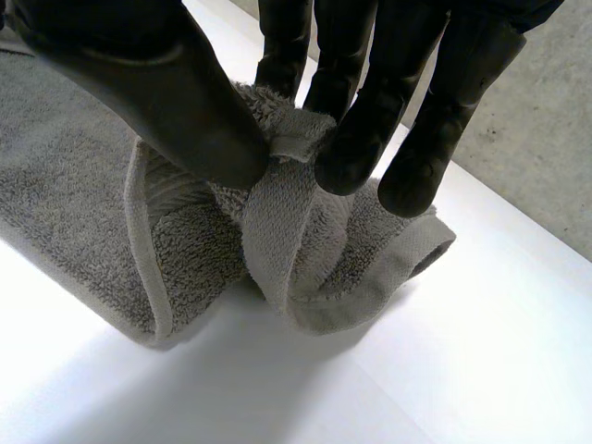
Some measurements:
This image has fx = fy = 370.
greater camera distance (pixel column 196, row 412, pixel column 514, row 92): Pixel column 514, row 92.
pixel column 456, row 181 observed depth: 57.6 cm.
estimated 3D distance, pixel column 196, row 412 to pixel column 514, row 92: 65.3 cm.
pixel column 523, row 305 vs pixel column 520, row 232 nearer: Pixel column 523, row 305.
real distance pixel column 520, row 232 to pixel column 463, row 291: 27.8 cm.
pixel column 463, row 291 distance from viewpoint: 32.5 cm.
